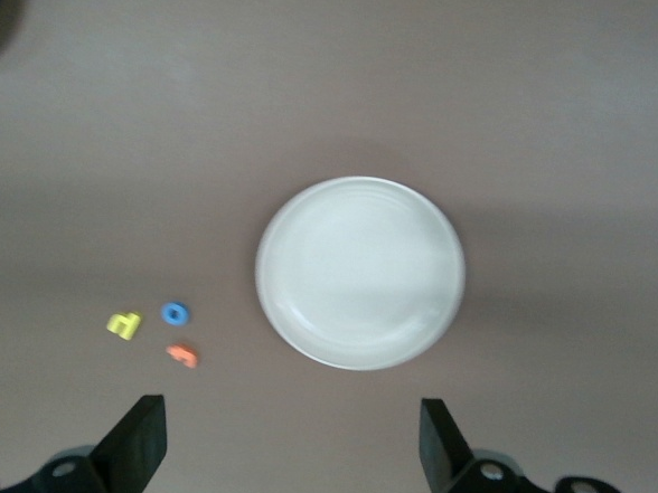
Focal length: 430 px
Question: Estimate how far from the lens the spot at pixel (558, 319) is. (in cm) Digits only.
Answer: 45

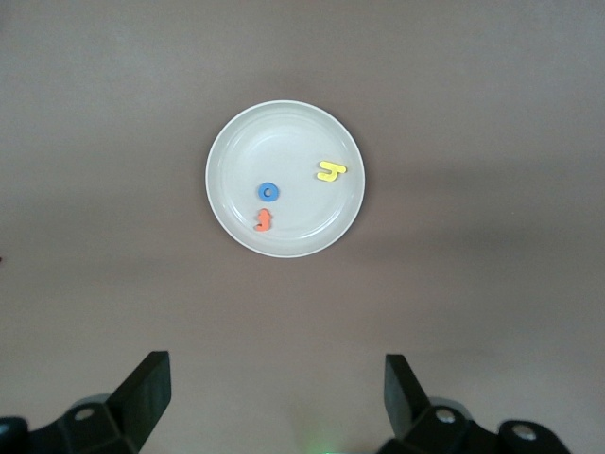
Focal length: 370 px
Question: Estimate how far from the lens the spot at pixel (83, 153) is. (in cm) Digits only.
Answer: 47

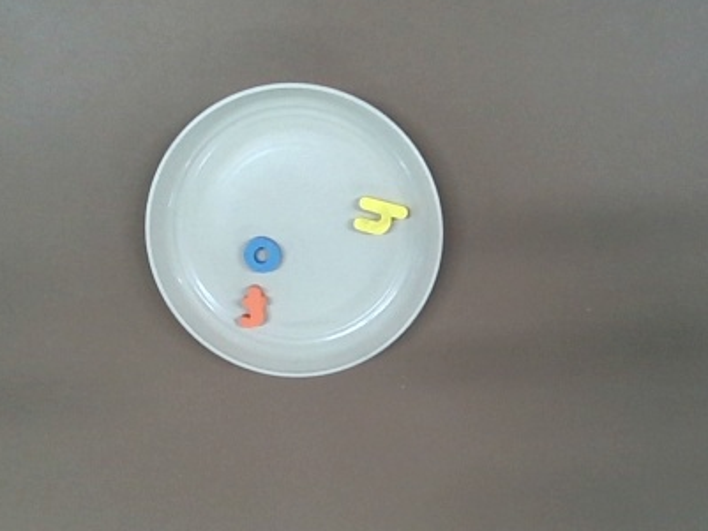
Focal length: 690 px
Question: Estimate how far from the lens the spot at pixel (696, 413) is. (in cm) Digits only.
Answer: 52

